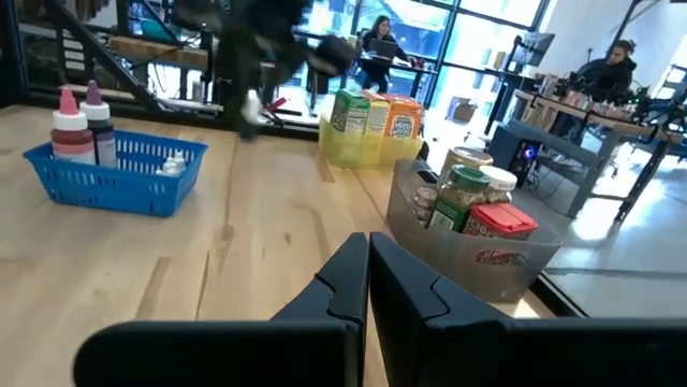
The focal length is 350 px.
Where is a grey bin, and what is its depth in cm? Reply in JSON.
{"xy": [447, 248], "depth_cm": 33.4}
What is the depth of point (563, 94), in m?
3.237
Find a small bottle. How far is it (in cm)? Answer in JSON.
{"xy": [70, 134], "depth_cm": 34.8}
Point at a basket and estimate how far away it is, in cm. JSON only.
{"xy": [125, 188], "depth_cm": 36.4}
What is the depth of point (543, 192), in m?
3.369
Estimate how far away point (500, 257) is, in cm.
33.6
